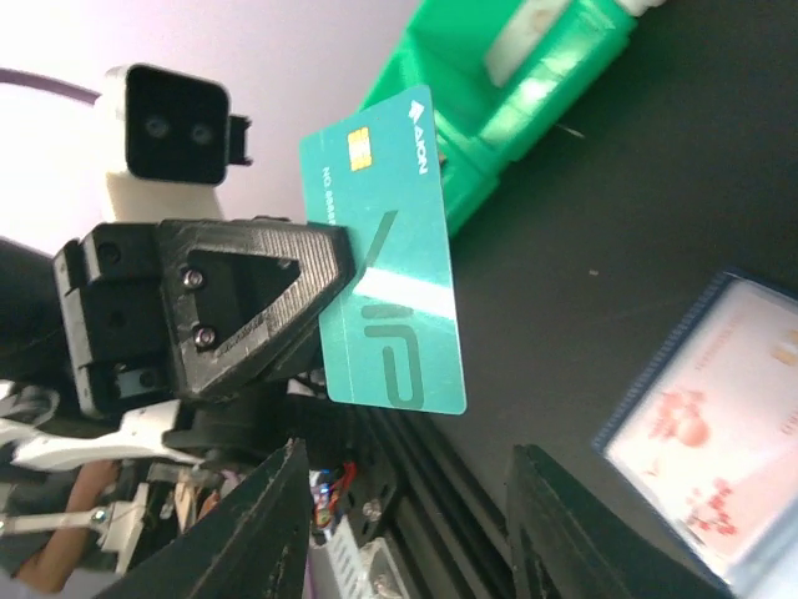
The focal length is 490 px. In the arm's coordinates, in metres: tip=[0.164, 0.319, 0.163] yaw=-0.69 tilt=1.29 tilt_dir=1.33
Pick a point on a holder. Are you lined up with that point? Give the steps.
Holder: at (723, 437)
Going straight down, the gripper lands at: (776, 536)
Offset right in the picture ≈ -0.004 m
Offset up in the picture ≈ 0.034 m
Picture right, in the arm's axes = (cos(yaw), sin(yaw)) = (cos(-0.69), sin(-0.69)) = (0.771, -0.637)
Picture up, in the arm's axes = (-sin(yaw), cos(yaw)) = (0.637, 0.771)
Move = offset right × picture right + offset up × picture up = -0.004 × (0.771, -0.637) + 0.034 × (0.637, 0.771) = (0.019, 0.029) m
Goal = tip + move = (0.164, 0.319) + (0.019, 0.029) = (0.183, 0.348) m
Distance to move = √(0.019² + 0.029²) = 0.035 m
Lined up (within 0.02 m)? 0.035 ≥ 0.02, so no
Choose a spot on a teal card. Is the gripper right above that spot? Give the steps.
Teal card: at (380, 256)
Going straight down, the gripper lands at: (776, 536)
Offset right in the picture ≈ -0.008 m
Offset up in the picture ≈ 0.058 m
Picture right, in the arm's axes = (cos(yaw), sin(yaw)) = (cos(-0.69), sin(-0.69)) = (0.771, -0.637)
Picture up, in the arm's axes = (-sin(yaw), cos(yaw)) = (0.637, 0.771)
Move = offset right × picture right + offset up × picture up = -0.008 × (0.771, -0.637) + 0.058 × (0.637, 0.771) = (0.031, 0.050) m
Goal = tip + move = (0.164, 0.319) + (0.031, 0.050) = (0.195, 0.369) m
Distance to move = √(0.031² + 0.050²) = 0.059 m
Lined up (within 0.02 m)? 0.059 ≥ 0.02, so no
